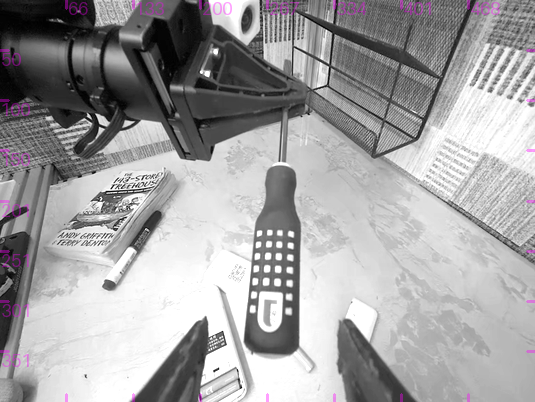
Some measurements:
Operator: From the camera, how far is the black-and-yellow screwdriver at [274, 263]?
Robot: Around 4.0 in.
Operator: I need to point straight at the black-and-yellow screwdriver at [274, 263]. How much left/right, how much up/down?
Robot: Move 0.1 in to the right and 0.8 in up to align with the black-and-yellow screwdriver at [274, 263].
